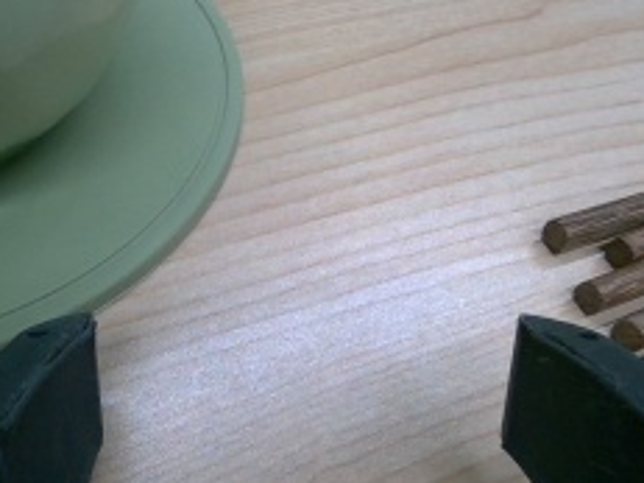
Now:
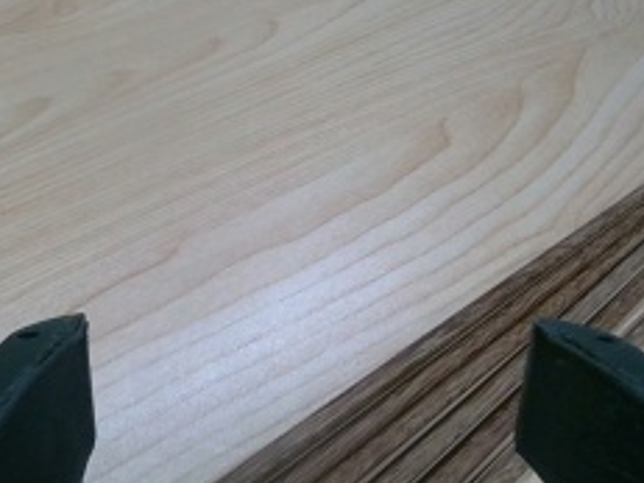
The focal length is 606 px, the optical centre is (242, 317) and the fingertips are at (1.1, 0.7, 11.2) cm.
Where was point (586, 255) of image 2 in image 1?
out of view
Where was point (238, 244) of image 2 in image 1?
[608, 19]
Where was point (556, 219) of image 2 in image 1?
out of view
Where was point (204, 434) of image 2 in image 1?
[584, 168]
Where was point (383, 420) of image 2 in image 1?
out of view
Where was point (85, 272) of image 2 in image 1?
[446, 9]
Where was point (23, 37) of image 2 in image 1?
out of view
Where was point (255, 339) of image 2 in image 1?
[633, 102]
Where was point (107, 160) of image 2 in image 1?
out of view
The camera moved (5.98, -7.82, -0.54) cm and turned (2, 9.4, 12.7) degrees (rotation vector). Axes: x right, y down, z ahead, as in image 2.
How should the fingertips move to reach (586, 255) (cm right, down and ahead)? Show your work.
In image 1: out of view, so can't triangulate
Estimated depth ≈ 21.1 cm
Right of the camera = (x - centre x) * depth / focal length = (586 - 242) * 21.1 / 606 = 12.0 cm
Down from the camera = (y - centre y) * depth / focal length = (255 - 317) * 21.1 / 606 = -2.2 cm
Offset = (right, down, depth) - fingertips = (12.0, -2.2, 21.1) - (1.1, 0.7, 11.2) = (10.9, -2.9, 9.9) cm
Would closing now pinch that exact spot? no
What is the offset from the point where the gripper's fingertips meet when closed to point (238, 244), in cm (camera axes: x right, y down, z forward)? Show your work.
In image 1: (608, 19)
Lens distortion: small
Without the rotation = (608, 19) rotated by (-2, -9.4, -12.7) degrees = (416, 8)
Disparity in y = 8 - 244 = -236 px
Pixels from centre = 8 - 317 = -309 px
Depth = (focal length * move down - pixels from centre * move ahead) / disparity = (606 * (-7.82) - (-309) * (-0.54)) / (-236) = (-4738.92 - 166.86) / (-236) = -4905.78 / (-236) = 20.8 cm
Right of the camera = (x - centre x) * depth / focal length = (238 - 242) * 20.8 / 606 = -0.1 cm
Down from the camera = (y - centre y) * depth / focal length = (244 - 317) * 20.8 / 606 = -2.5 cm
Offset = (right, down, depth) - fingertips = (-0.1, -2.5, 20.8) - (1.1, 0.7, 11.2) = (-1.2, -3.2, 9.6) cm
Would closing now pinch that exact spot? no
